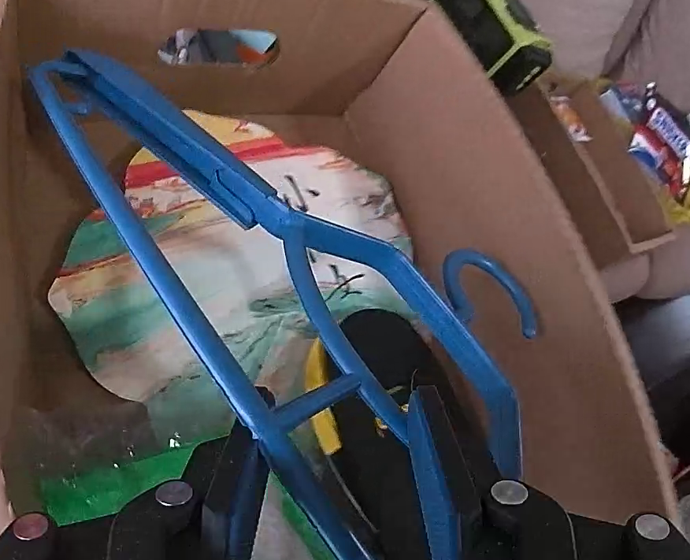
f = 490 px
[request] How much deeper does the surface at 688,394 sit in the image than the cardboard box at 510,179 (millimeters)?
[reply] 1279 mm.
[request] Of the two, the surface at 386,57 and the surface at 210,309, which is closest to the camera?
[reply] The surface at 210,309.
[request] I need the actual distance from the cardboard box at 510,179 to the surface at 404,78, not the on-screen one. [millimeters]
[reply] 100 mm.
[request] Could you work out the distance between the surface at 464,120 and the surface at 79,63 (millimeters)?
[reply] 195 mm.
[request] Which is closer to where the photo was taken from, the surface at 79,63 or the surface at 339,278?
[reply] The surface at 79,63.
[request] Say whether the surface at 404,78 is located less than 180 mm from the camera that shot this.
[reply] No.
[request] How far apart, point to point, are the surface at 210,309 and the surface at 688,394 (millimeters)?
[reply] 1942 mm.
